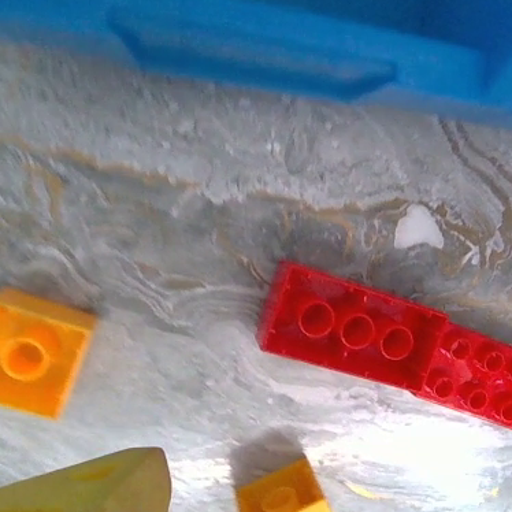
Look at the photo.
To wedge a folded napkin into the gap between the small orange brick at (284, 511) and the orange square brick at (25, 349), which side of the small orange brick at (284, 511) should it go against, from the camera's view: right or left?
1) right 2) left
2
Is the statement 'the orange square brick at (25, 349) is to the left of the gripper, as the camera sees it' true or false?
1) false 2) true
2
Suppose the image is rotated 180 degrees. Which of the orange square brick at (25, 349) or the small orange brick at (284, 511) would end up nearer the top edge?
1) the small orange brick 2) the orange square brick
1
